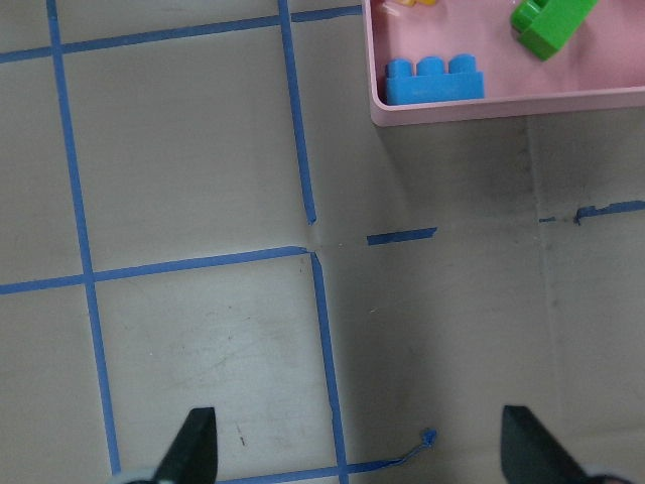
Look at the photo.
In the left-right direction, the green brick is displaced from the claw by 0.197m to the right.
According to the wrist camera, the green brick sits relative to the claw's center line at 0.234m up.
Looking through the camera, the green brick is about 0.447m away.
